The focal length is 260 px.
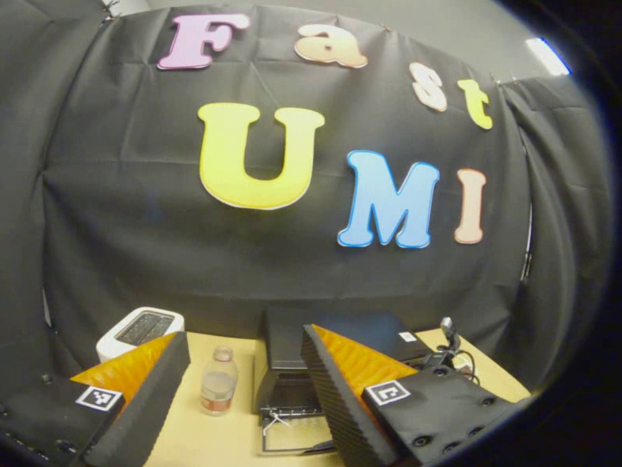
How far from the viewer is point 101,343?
0.955ft

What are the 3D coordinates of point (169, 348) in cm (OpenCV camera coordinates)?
(-6.8, 7.1, 10.4)

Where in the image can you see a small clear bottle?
[218,381]

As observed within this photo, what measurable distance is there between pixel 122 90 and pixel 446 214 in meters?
1.181

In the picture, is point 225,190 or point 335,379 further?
point 225,190

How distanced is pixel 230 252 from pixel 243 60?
0.680m

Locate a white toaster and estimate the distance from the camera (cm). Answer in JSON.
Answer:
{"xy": [139, 330], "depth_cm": 37.9}

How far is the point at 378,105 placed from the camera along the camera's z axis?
708 millimetres

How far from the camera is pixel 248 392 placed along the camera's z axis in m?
0.461

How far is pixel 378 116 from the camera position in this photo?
0.715 m

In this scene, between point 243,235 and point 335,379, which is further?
point 243,235

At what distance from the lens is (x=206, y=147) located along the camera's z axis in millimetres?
600

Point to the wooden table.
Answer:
(221, 452)

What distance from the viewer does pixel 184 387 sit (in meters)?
0.419

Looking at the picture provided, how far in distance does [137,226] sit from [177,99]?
443 mm

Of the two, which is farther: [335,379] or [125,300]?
[125,300]

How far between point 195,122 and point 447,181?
2.822 ft

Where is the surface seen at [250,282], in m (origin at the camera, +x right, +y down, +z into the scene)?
(-0.166, 0.157, 0.685)

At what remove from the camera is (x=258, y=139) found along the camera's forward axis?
0.643 m

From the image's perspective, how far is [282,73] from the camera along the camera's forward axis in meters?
0.629
